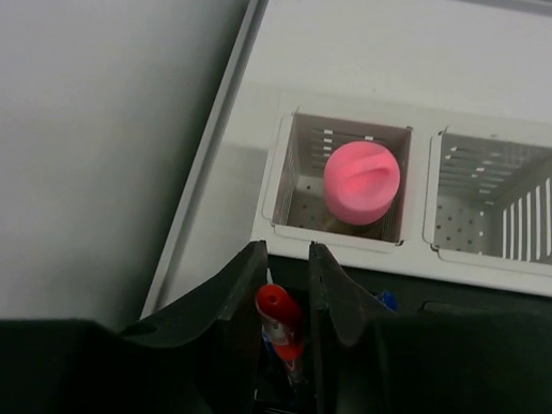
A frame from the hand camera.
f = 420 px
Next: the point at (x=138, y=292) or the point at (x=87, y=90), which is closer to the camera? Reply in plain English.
Comparing the point at (x=138, y=292) and the point at (x=87, y=90), the smaller distance from the camera belongs to the point at (x=87, y=90).
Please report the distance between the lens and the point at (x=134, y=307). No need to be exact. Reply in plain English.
Measured from the camera, the point at (x=134, y=307) is 49 centimetres away.
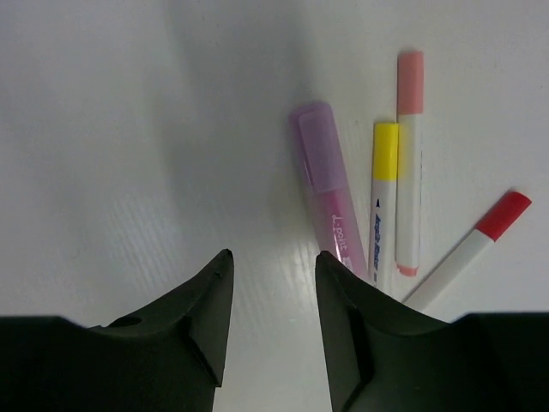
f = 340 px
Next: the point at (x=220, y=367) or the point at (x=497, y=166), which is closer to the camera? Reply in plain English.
Comparing the point at (x=220, y=367) and the point at (x=497, y=166), the smaller distance from the camera belongs to the point at (x=220, y=367).
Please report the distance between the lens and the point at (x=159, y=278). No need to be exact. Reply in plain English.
Measured from the camera, the point at (x=159, y=278) is 20 centimetres away.
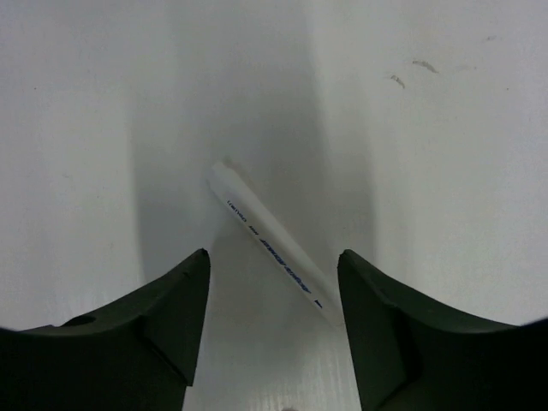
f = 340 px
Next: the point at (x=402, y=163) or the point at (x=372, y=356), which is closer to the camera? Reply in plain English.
Comparing the point at (x=402, y=163) and the point at (x=372, y=356), the smaller distance from the camera belongs to the point at (x=372, y=356).
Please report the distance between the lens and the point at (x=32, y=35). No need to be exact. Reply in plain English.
Measured from the camera, the point at (x=32, y=35) is 16 centimetres away.
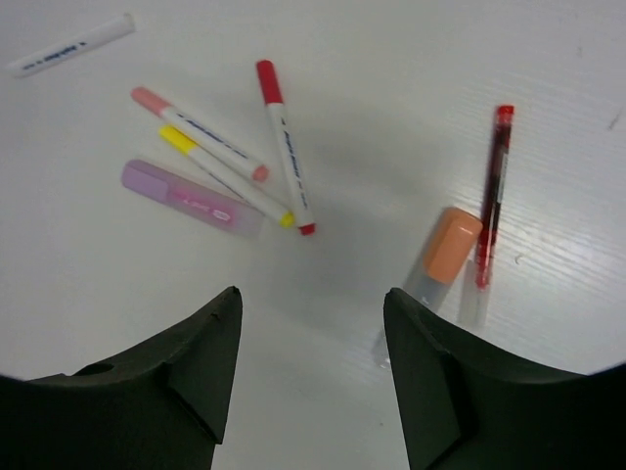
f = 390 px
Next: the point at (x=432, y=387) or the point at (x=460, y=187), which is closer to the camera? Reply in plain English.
Comparing the point at (x=432, y=387) and the point at (x=460, y=187), the smaller distance from the camera belongs to the point at (x=432, y=387).
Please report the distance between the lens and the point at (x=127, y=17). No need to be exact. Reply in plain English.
Measured from the camera, the point at (x=127, y=17) is 29 centimetres away.
